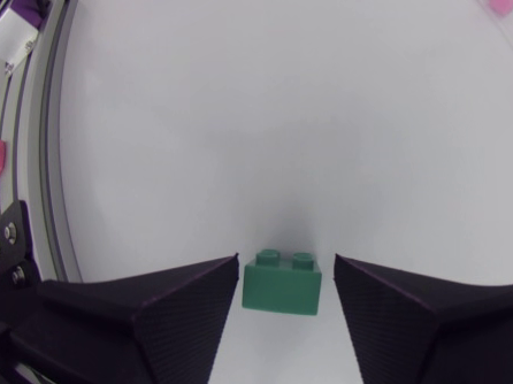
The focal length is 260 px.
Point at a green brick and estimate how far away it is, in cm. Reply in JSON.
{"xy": [281, 279], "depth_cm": 10.7}
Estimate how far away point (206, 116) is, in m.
0.144
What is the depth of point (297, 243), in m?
0.133
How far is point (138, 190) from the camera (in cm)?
14.1
